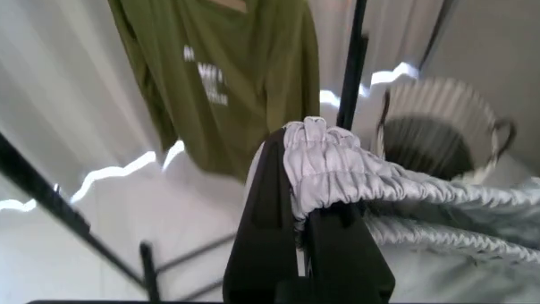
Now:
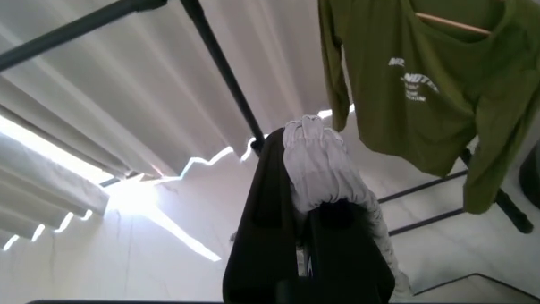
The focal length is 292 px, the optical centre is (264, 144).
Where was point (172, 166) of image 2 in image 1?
out of view
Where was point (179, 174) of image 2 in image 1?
out of view
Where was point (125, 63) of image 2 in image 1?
out of view
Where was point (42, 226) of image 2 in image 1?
out of view
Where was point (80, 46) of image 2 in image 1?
out of view
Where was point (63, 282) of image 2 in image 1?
out of view
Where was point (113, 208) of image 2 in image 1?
out of view
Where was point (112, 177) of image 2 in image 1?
out of view
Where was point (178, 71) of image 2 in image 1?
out of view
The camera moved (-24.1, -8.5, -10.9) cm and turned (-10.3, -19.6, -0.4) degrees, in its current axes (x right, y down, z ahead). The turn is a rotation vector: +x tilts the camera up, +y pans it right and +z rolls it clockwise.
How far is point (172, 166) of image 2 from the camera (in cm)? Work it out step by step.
In image 1: out of view, so can't triangulate
Depth by eye ≈ 162.0 cm
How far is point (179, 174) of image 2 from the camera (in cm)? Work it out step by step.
In image 1: out of view, so can't triangulate
Depth by eye ≈ 167.0 cm
